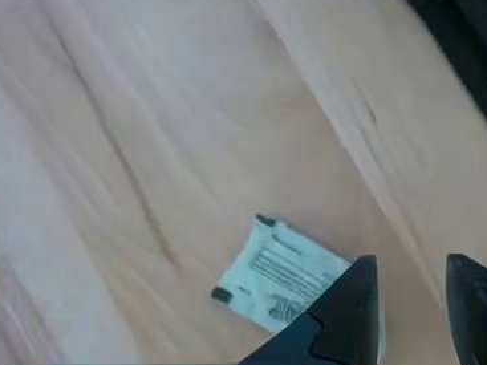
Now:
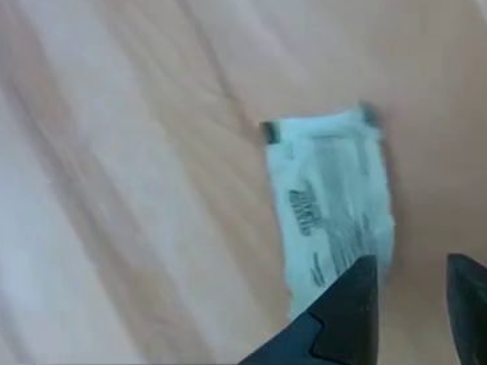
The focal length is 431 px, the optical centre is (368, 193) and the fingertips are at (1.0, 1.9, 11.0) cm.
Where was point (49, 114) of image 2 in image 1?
out of view
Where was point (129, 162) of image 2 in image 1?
[49, 278]
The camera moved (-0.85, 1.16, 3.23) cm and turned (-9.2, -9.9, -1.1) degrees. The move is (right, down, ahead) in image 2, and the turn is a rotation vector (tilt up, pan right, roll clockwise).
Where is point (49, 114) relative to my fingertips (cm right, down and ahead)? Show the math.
In image 1: out of view, so can't triangulate
Estimated depth ≈ 13.6 cm
Right of the camera = (x − centre x) × depth ÷ focal length = (49 − 368) × 13.6 ÷ 431 = -10.1 cm
Down from the camera = (y − centre y) × depth ÷ focal length = (114 − 193) × 13.6 ÷ 431 = -2.5 cm
From the fingertips = (right, down, depth) − fingertips = (-10.1, -2.5, 13.6) − (1.0, 1.9, 11.0) = (-11.1, -4.4, 2.6) cm
Between the fingers? no
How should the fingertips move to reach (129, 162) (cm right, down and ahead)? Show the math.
In image 1: (49, 278)
Lens distortion: small
With the camera's turn undone = (49, 278) rotated by (9.2, 9.9, 1.1) degrees = (155, 198)
Shift in y = 198 − 162 = 36 px
Pixels from centre = 198 − 193 = 5 px
Depth = (focal length × move down − pixels from centre × move ahead) ÷ shift = (431 × 1.16 − 5 × 3.23) ÷ 36 = (499.96 − 16.15) ÷ 36 = 483.81 ÷ 36 = 13.4 cm
Right of the camera = (x − centre x) × depth ÷ focal length = (129 − 368) × 13.4 ÷ 431 = -7.4 cm
Down from the camera = (y − centre y) × depth ÷ focal length = (162 − 193) × 13.4 ÷ 431 = -1.0 cm
From the fingertips = (right, down, depth) − fingertips = (-7.4, -1.0, 13.4) − (1.0, 1.9, 11.0) = (-8.4, -2.9, 2.4) cm
Between the fingers? no
